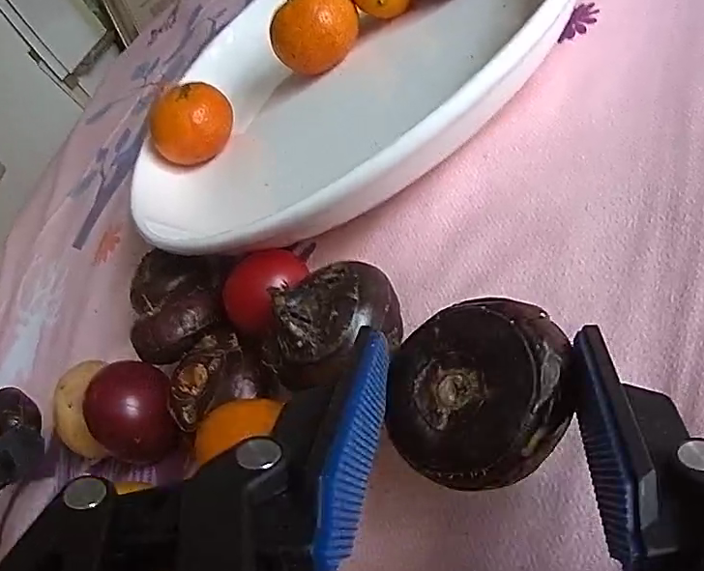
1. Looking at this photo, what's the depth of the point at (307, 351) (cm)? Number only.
16.7
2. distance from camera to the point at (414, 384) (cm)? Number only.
12.2
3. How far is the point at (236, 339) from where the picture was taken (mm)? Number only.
203
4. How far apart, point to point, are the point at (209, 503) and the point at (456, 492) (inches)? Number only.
3.3
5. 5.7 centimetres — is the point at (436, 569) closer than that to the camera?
No.
